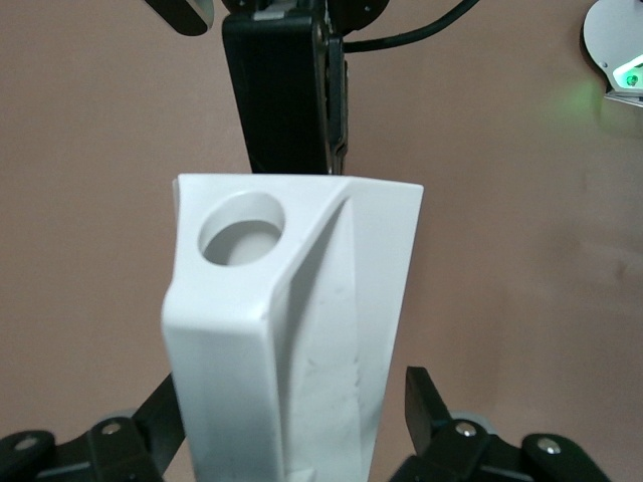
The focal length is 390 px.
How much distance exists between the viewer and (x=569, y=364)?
0.567 meters

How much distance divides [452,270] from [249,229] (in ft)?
1.639

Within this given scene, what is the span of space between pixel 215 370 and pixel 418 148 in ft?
1.762

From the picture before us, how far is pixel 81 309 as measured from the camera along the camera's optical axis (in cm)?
48.7

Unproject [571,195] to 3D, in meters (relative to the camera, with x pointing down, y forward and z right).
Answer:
(-0.077, 0.596, 0.380)

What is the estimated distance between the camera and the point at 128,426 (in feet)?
0.358

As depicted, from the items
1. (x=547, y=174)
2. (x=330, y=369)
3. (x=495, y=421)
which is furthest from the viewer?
(x=547, y=174)

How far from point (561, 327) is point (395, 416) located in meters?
0.280

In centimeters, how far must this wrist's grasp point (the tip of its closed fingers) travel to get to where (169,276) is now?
39.4

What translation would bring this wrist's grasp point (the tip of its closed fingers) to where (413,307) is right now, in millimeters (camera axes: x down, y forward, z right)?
(25, 379, 134)

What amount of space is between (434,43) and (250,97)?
0.536 meters

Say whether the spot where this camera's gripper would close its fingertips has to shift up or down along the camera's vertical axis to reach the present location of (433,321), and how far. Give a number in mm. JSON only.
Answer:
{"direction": "down", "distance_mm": 45}

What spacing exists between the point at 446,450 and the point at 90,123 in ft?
1.900

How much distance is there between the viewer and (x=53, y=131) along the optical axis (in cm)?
50.5

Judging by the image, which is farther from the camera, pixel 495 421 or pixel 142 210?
pixel 495 421

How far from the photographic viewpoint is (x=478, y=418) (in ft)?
1.773

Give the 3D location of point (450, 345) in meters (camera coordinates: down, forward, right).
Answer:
(0.141, 0.546, 0.177)

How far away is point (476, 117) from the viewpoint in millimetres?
588

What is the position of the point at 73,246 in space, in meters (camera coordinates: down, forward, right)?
(0.001, 0.494, -0.321)

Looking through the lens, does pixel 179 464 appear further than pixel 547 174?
No

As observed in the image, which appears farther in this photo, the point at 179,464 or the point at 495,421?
the point at 495,421

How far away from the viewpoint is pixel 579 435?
21.96 inches

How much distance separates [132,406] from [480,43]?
2.359 feet

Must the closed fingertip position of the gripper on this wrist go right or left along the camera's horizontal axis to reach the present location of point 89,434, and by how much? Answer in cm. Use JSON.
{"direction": "left", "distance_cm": 5.3}

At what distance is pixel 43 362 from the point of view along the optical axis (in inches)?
18.70

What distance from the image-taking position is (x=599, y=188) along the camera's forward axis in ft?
1.980

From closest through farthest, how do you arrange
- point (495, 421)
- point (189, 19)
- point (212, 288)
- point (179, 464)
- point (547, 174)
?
point (212, 288) → point (189, 19) → point (179, 464) → point (495, 421) → point (547, 174)
